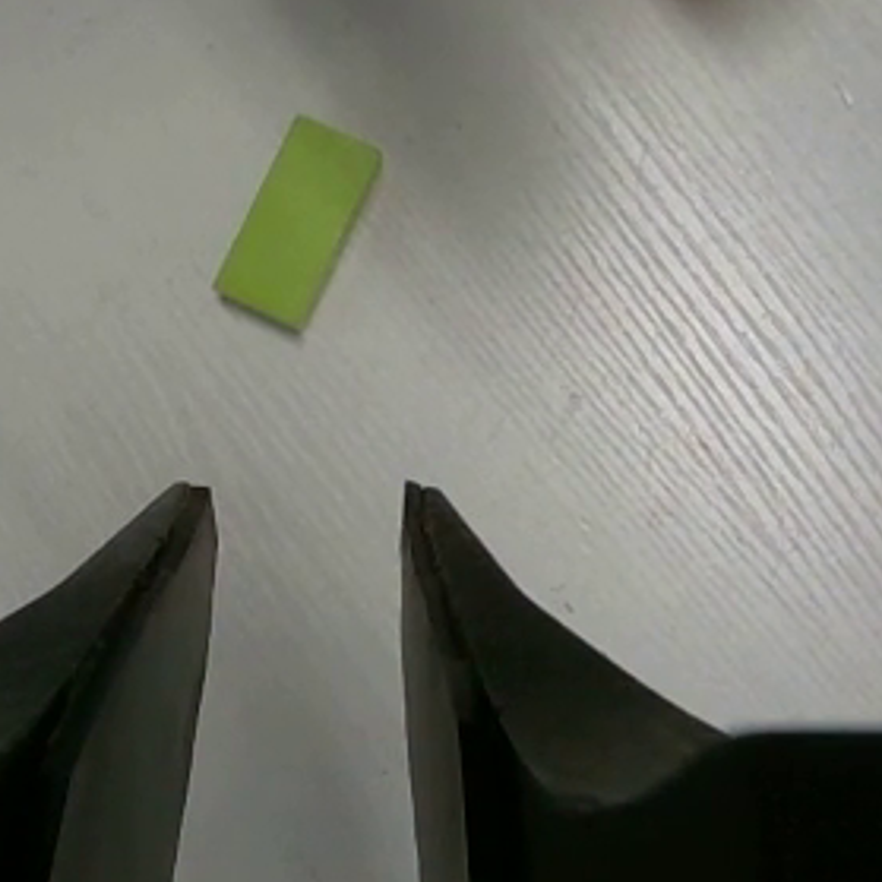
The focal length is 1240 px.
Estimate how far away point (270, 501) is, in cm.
32.1
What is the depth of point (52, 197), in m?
0.336
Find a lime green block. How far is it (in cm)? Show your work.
Pixel: (311, 194)
Opposite edges: (257, 311), (341, 134)
Apparent span = √((341 − 257)² + (311 − 134)²) = 196 px
Actual span ≈ 5.0 cm
Depth = focal length × actual span / apparent span = 1240 × 5.0 / 196 = 31.6 cm
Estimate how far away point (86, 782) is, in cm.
8.5
